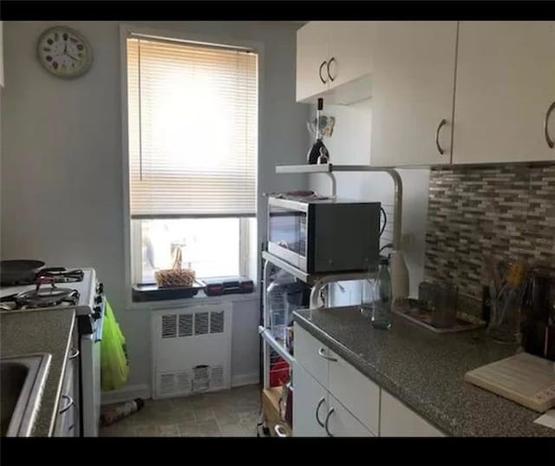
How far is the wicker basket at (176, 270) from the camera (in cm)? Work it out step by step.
Edge pixels: (176, 246), (176, 288)
Physical size ≈ 26.0 cm
Size in pixels = 288 − 246 = 42 px
Focal length ≈ 470 px
Distance = focal length × physical size / size in pixels = 470 × 26.0 / 42 = 291.0 cm
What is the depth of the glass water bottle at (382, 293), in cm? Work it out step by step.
Edge pixels: (382, 258), (380, 328)
Physical size ≈ 25.3 cm
Size in pixels = √((382 − 380)² + (328 − 258)²) = 70 px
Distance = focal length × physical size / size in pixels = 470 × 25.3 / 70 = 169.9 cm
